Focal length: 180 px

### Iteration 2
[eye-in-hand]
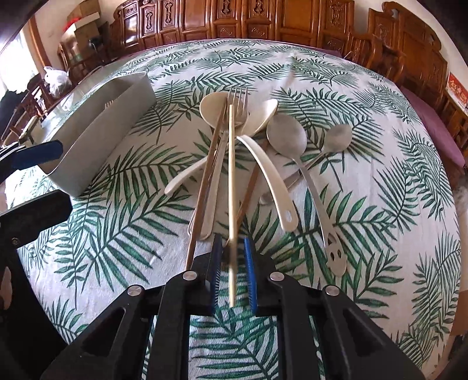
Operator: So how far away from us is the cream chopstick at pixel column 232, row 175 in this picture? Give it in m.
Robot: 0.148 m

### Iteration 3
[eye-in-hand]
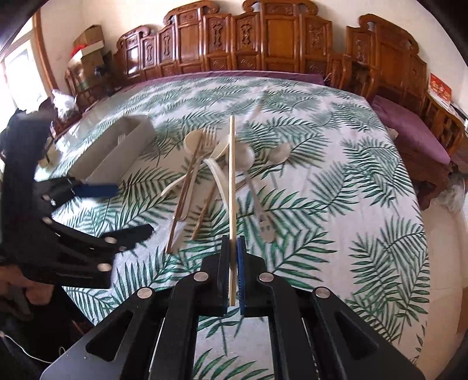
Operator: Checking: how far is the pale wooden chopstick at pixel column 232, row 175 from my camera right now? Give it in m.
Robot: 0.153 m
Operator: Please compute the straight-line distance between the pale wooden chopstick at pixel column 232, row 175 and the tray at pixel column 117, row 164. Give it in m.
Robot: 0.244 m
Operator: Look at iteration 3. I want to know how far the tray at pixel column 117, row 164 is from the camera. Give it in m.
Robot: 0.274 m

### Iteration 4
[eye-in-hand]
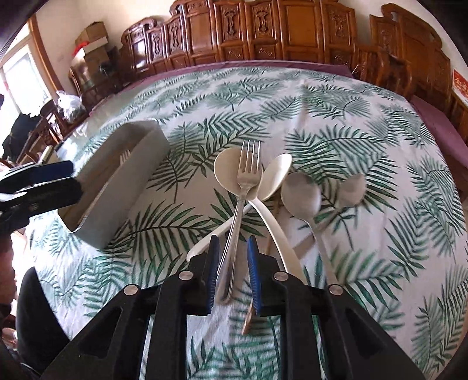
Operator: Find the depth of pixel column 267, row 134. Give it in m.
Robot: 0.255 m
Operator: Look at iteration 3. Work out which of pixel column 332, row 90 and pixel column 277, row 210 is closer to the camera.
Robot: pixel column 277, row 210
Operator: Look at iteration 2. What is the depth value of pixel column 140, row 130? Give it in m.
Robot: 0.210 m

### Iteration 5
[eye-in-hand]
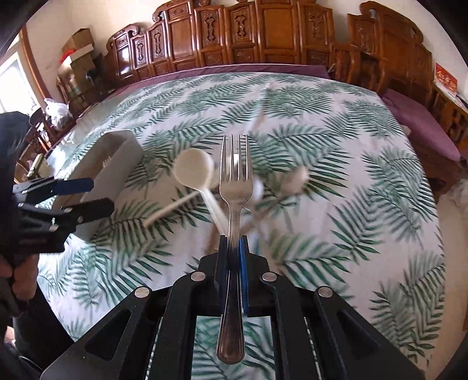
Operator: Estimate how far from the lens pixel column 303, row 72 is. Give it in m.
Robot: 0.739 m
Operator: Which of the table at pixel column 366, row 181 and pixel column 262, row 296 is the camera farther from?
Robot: the table at pixel column 366, row 181
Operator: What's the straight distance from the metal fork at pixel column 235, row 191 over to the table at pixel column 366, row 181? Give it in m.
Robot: 0.197 m

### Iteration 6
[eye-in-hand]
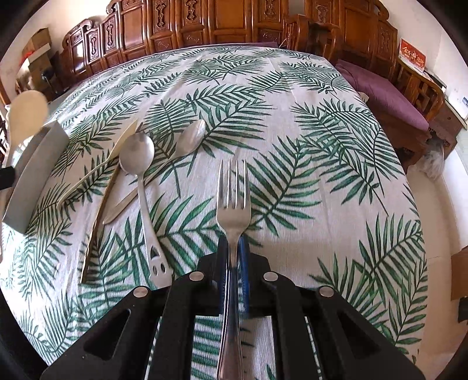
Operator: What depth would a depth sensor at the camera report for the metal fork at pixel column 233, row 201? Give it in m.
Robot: 0.143 m
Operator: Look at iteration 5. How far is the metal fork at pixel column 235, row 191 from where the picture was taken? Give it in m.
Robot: 0.146 m
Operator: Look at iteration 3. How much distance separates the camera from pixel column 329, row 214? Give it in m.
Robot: 0.206 m
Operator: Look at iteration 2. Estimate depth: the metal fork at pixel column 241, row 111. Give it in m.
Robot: 0.187 m
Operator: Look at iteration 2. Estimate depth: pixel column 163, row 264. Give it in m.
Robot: 0.127 m
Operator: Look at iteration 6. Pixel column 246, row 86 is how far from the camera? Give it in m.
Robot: 0.244 m
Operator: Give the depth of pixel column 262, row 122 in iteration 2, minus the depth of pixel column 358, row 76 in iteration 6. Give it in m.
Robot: -0.340 m
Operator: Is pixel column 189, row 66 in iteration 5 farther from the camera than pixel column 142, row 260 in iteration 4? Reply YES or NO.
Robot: YES
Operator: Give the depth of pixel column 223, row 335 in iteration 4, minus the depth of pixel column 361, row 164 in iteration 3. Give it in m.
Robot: -0.132 m
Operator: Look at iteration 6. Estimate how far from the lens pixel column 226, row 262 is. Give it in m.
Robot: 0.096 m
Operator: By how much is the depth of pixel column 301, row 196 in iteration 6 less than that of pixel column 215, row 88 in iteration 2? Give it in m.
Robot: 0.092 m
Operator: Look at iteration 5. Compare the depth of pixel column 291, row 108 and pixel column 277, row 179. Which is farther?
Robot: pixel column 291, row 108
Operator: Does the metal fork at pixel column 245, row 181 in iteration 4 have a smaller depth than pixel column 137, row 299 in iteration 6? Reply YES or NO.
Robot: NO
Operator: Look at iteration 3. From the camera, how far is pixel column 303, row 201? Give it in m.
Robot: 0.222 m
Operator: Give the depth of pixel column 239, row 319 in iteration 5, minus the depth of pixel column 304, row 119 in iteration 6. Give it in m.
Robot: -0.122 m
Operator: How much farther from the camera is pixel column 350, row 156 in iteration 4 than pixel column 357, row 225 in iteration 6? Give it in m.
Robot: 0.074 m
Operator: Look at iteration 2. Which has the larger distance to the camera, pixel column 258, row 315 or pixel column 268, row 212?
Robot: pixel column 268, row 212
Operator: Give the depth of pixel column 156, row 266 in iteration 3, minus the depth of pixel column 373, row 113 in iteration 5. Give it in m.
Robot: -0.117 m
